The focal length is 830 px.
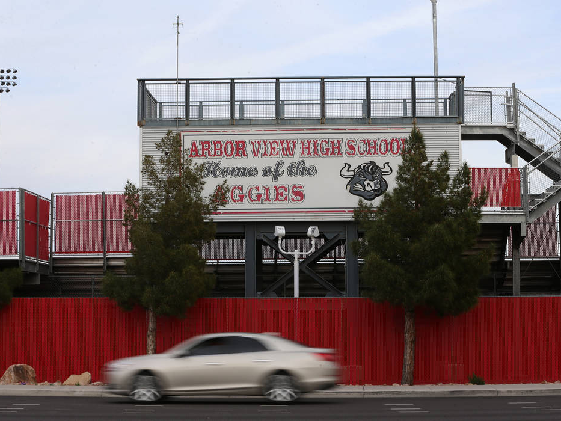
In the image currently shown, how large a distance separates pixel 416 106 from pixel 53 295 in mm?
14364

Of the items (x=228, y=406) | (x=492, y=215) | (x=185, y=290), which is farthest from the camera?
(x=492, y=215)

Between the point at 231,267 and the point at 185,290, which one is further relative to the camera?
the point at 231,267

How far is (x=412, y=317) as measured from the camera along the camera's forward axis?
881 inches

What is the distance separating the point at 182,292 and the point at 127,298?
1683 mm

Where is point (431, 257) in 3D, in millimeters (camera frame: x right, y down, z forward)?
(3821, 1195, 21011)

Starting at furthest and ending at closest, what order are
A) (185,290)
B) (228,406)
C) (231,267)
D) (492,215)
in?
(231,267), (492,215), (185,290), (228,406)

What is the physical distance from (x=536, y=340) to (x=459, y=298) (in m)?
3.03

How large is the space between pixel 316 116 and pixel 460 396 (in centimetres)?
1066

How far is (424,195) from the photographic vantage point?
71.6ft

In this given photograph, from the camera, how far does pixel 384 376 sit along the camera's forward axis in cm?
2291

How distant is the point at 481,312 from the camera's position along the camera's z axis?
2302 cm

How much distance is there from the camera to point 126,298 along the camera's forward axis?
73.8 feet

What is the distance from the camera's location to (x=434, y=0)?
3896 centimetres

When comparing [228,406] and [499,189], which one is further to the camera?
[499,189]

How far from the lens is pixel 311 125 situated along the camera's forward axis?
26788mm

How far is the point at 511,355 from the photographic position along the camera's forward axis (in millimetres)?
22767

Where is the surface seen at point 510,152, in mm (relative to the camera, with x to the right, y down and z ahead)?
(7925, -2002, 28611)

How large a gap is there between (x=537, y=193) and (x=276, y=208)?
8484 mm

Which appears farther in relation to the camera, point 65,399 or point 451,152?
point 451,152

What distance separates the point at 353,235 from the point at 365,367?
5215mm

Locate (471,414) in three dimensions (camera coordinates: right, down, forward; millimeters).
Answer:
(3381, 3599, 14671)

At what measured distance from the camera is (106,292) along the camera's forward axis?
2284 cm
